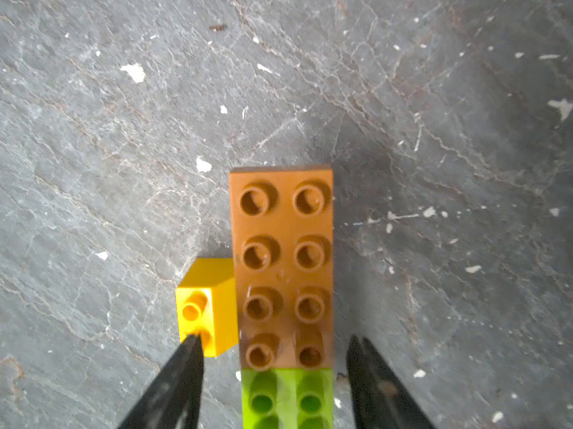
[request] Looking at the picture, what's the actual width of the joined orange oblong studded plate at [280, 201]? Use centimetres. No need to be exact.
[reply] About 3 cm
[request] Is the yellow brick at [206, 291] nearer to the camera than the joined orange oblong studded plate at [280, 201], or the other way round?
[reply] The joined orange oblong studded plate
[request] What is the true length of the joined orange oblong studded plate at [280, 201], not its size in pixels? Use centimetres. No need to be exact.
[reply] About 6 cm
